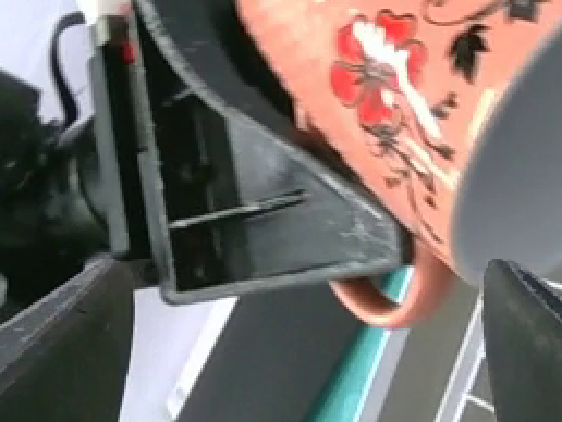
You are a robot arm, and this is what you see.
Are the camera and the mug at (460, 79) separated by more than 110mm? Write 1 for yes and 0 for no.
1

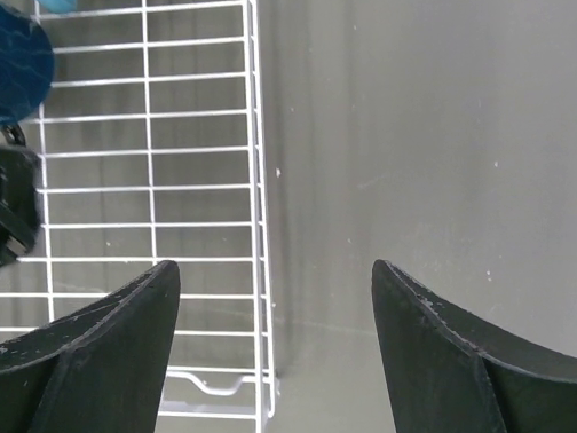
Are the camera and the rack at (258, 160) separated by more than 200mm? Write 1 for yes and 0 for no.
1

